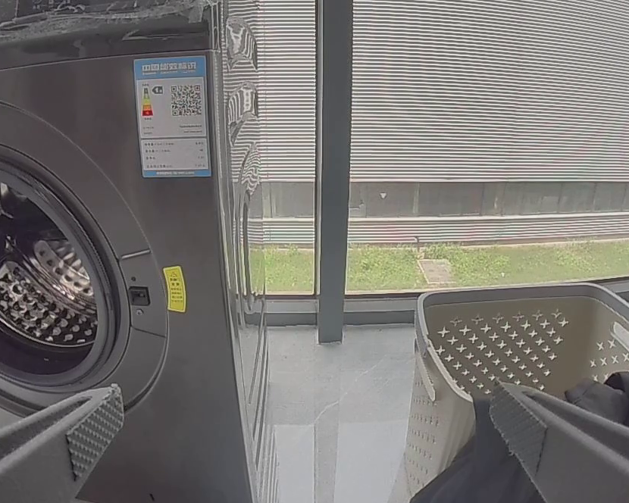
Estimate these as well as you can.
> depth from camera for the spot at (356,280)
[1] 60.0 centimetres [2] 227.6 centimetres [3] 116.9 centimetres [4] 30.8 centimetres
3
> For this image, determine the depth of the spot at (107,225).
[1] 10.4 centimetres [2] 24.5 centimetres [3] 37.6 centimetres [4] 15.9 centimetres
3
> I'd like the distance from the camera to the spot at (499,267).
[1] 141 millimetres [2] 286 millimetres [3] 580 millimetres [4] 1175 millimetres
4
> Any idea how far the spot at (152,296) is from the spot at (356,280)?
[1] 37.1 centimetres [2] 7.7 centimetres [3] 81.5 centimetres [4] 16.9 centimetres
3
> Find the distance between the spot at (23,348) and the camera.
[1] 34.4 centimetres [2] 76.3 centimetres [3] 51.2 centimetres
3
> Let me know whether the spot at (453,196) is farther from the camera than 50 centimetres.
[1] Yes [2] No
1
